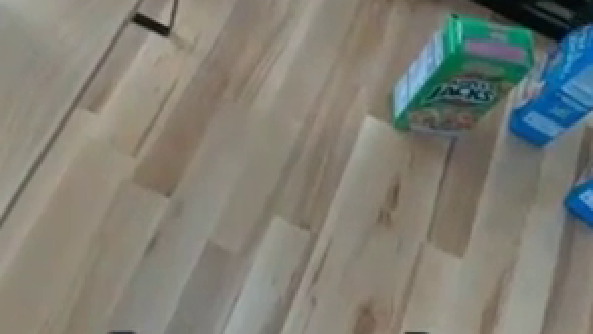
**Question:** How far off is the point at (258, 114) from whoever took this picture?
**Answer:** roughly 62.8 cm

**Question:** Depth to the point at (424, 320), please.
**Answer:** roughly 58.2 cm

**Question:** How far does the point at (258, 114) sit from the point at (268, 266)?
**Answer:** roughly 15.0 cm

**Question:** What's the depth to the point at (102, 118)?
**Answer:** roughly 57.7 cm

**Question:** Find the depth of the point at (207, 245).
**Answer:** roughly 55.2 cm

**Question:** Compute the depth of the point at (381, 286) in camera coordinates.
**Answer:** roughly 58.4 cm

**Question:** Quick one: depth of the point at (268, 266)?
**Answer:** roughly 56.0 cm

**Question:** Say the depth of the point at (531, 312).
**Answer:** roughly 61.8 cm

